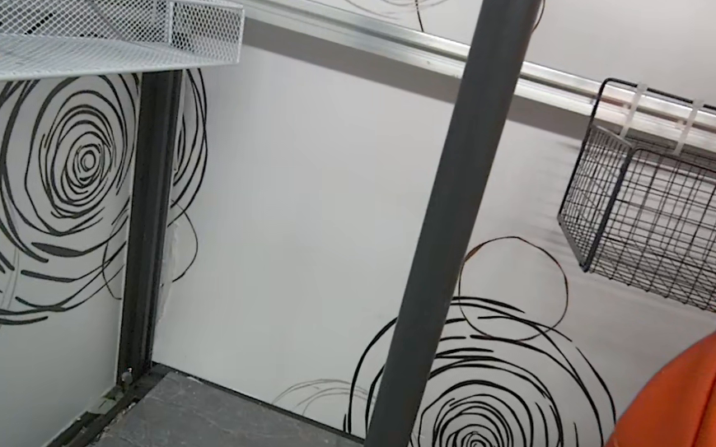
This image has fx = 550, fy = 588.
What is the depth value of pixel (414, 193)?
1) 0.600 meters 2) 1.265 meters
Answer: 1)
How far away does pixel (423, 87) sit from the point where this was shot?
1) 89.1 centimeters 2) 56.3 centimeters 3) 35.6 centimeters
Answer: 2)
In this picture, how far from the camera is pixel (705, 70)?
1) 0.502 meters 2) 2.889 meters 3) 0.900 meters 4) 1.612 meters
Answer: 1)
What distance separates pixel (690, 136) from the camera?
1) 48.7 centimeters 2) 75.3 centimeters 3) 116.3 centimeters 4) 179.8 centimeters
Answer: 1)
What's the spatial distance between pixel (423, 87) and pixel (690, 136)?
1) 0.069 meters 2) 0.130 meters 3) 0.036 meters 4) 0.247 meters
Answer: 4)
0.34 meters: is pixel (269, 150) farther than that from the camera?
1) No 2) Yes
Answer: 2)
